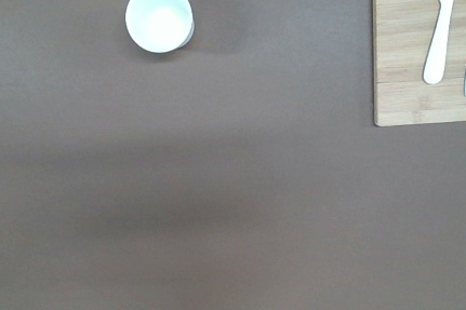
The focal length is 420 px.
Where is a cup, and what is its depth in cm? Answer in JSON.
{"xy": [159, 21], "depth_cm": 51.3}
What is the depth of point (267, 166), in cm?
57.7
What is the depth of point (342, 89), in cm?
54.3
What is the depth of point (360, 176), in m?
0.564
